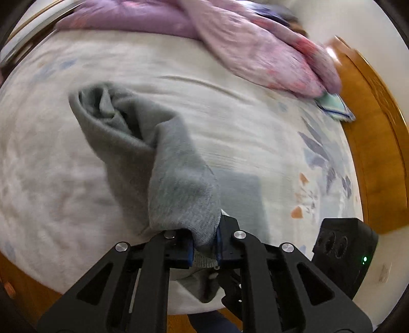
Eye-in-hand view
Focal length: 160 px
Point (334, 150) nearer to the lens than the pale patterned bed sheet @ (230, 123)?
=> No.
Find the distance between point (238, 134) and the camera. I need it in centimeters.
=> About 42.8 centimeters.
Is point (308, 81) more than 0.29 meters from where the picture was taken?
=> Yes.
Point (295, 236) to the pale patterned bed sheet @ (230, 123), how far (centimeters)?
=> About 40.5 centimeters.
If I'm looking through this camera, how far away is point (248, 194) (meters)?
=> About 0.376 meters.
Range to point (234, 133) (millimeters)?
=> About 424 millimeters.
